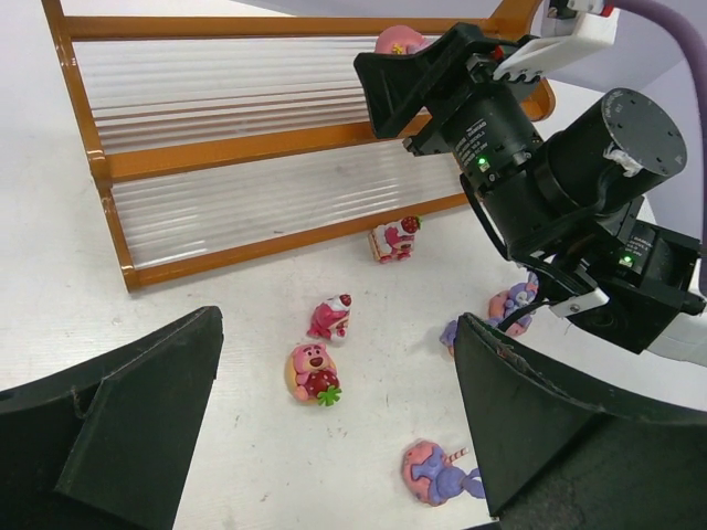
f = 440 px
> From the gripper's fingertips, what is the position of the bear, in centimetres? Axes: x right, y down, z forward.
(-3.3, 8.5, 28.3)
